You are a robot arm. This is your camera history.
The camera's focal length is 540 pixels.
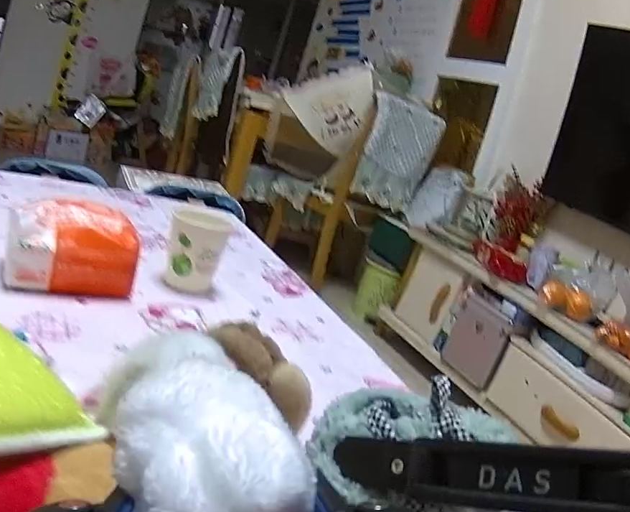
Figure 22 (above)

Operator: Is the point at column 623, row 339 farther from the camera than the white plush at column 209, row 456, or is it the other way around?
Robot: the point at column 623, row 339
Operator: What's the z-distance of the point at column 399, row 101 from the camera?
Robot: 1.79 m
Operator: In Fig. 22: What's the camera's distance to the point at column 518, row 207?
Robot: 1.61 m
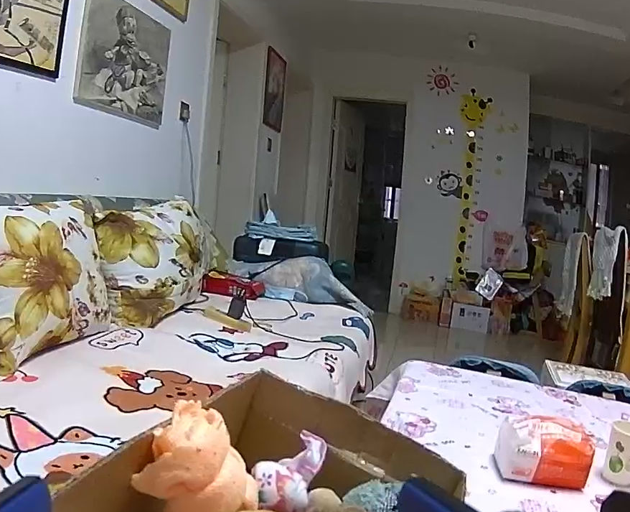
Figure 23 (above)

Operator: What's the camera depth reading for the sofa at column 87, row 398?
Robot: 0.80 m
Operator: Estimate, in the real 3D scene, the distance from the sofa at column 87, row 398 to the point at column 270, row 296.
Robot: 1.06 m
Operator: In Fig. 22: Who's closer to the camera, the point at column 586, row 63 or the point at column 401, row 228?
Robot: the point at column 586, row 63
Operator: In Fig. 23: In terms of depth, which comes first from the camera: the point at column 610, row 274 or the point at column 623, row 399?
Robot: the point at column 623, row 399
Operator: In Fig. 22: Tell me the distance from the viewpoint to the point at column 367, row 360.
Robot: 0.50 m
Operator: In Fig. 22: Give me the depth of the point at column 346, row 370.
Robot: 0.46 m
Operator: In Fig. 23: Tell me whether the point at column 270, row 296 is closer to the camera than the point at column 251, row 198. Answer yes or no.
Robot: yes
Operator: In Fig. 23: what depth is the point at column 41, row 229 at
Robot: 0.98 m
